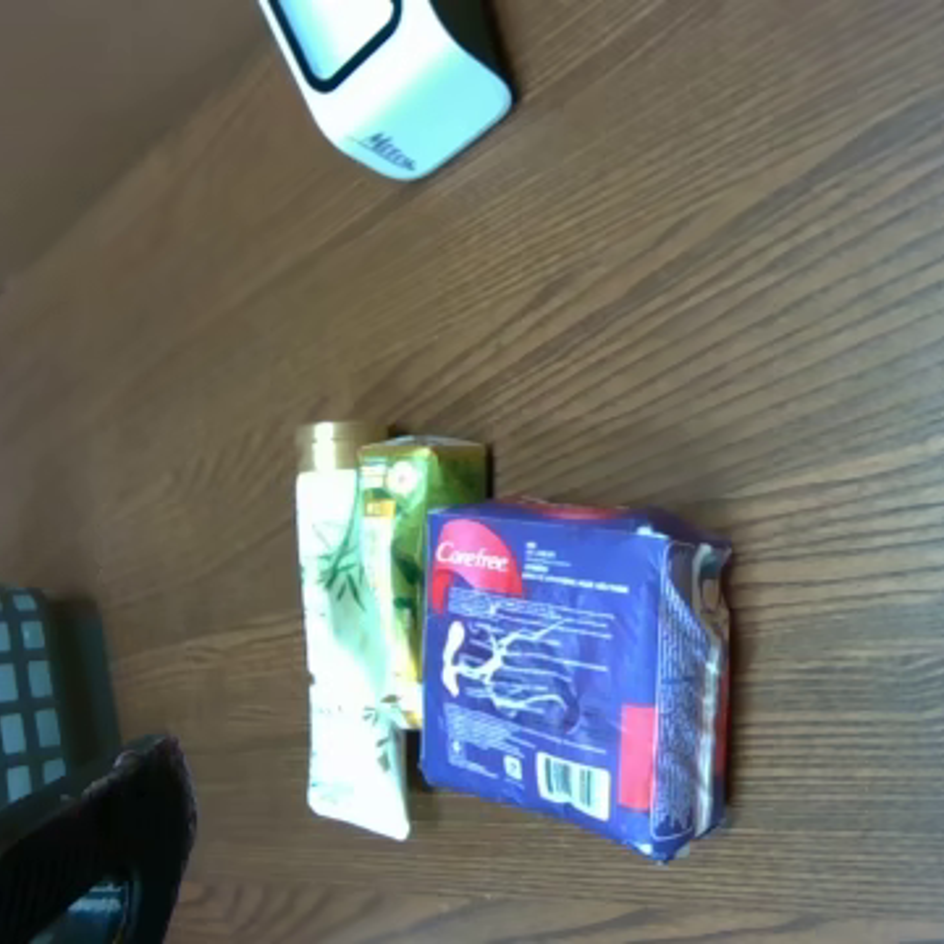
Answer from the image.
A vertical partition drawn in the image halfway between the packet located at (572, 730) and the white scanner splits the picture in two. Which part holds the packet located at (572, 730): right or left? right
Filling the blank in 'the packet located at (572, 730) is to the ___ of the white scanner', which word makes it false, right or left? left
